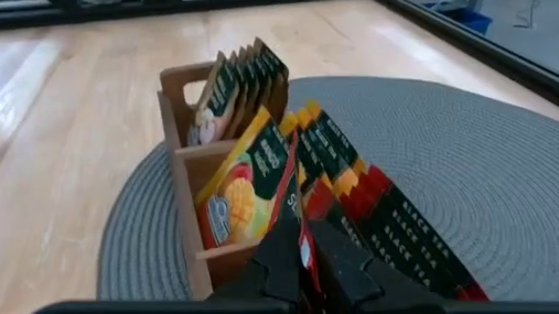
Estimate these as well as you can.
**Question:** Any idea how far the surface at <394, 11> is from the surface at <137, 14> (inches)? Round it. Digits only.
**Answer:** 16

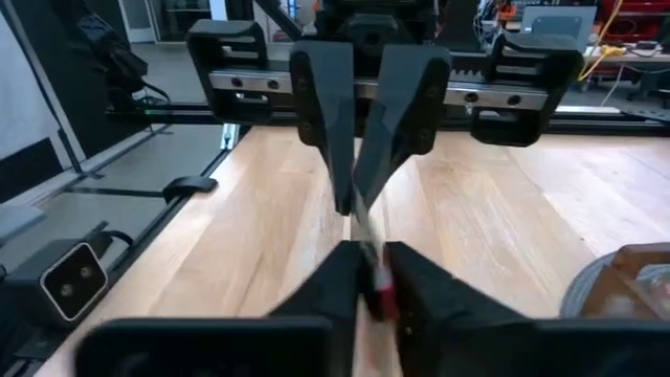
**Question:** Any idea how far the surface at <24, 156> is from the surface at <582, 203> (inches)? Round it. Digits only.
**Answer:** 94

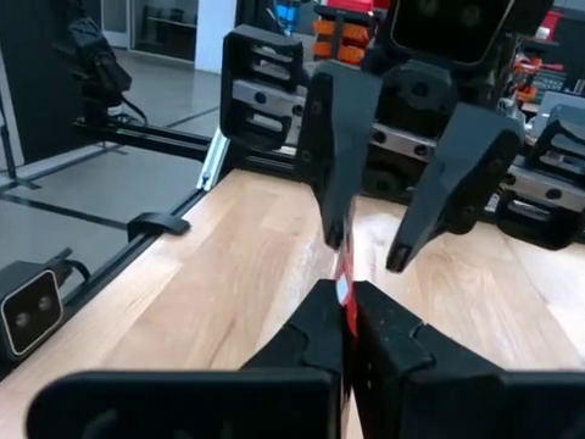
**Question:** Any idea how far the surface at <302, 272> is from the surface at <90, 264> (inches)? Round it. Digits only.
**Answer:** 8

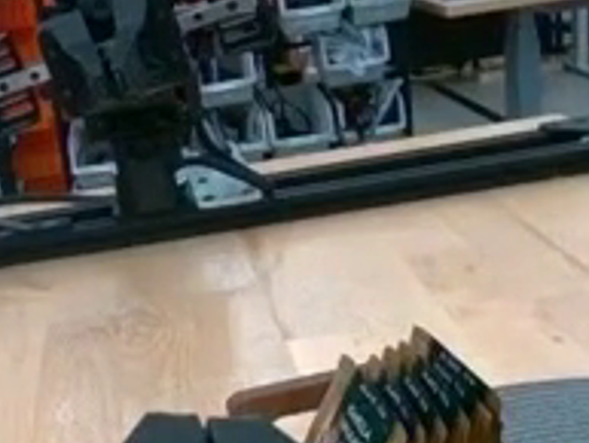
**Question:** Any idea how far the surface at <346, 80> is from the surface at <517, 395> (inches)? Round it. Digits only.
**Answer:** 68

